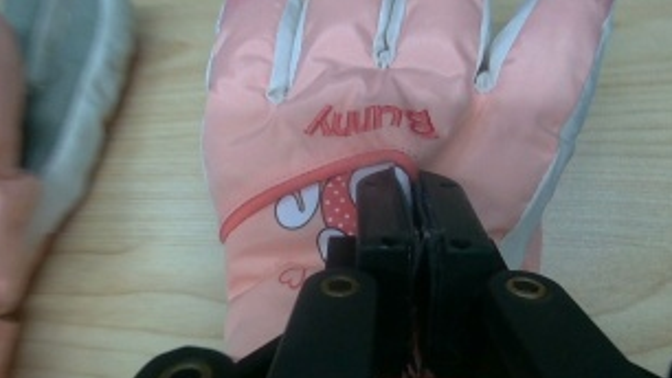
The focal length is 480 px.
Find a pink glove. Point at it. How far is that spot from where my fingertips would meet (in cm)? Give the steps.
Where the fingertips would meet: at (394, 218), depth ≈ 11.2 cm
Pink glove: at (365, 78), depth ≈ 13.2 cm
Forward = object depth - fingertip depth = 13.2 - 11.2 = 2.0 cm
Right of the fingertips ≈ -0.6 cm
Down from the fingertips ≈ -3.8 cm
Straight-line distance = √(forward² + right² + down²) = √(2.0² + (-0.6)² + (-3.8)²) = 4.3 cm
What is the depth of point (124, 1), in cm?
18.9
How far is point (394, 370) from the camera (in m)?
0.082
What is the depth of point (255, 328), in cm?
11.6
